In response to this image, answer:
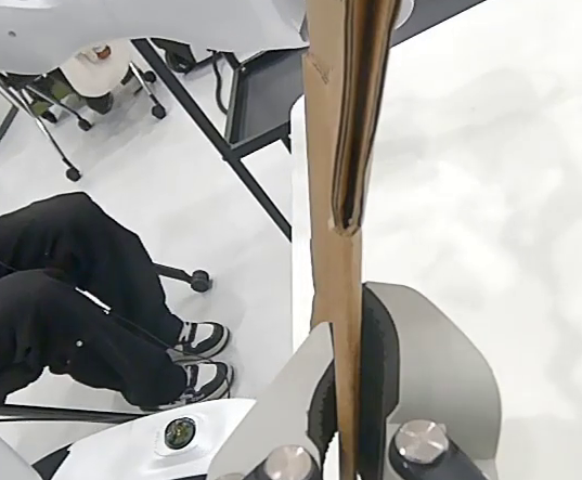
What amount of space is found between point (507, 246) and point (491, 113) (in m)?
0.143

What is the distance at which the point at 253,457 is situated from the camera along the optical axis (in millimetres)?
84

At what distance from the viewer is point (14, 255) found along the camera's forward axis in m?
0.920

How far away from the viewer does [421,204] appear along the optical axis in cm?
41.2

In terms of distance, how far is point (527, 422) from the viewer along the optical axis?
26.8 cm

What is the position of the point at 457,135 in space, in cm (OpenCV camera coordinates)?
(13.7, -8.4, 43.9)

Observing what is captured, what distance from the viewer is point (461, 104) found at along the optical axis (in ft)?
1.512

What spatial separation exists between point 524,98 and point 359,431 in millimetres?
399

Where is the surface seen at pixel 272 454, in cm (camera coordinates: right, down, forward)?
(-0.4, 3.4, 8.0)

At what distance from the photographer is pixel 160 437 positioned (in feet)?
2.129

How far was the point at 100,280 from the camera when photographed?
37.40 inches

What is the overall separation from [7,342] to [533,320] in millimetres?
723

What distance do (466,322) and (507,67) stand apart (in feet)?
0.846

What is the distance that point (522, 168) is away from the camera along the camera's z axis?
0.380 metres

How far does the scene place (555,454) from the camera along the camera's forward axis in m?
0.250

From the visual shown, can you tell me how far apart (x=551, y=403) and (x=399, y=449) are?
236mm

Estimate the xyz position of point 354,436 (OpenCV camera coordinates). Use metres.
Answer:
(0.012, 0.040, 0.101)
